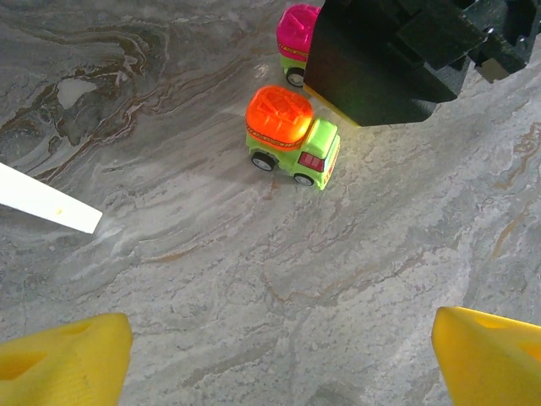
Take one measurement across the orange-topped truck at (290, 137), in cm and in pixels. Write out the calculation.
Real size: about 3.6 cm
Edges: (280, 167), (305, 98)
Size in pixels = sqrt((305 - 280)^2 + (167 - 98)^2) = 73 px
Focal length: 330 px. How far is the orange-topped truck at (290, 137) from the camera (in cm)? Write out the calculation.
Depth = focal length * real size / size in pixels = 330 * 3.6 / 73 = 16.3 cm
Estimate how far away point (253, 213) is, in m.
0.17
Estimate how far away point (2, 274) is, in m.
0.16
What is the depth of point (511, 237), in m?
0.17
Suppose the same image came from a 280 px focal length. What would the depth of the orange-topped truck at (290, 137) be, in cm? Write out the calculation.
Depth = focal length * real size / size in pixels = 280 * 3.6 / 73 = 13.8 cm
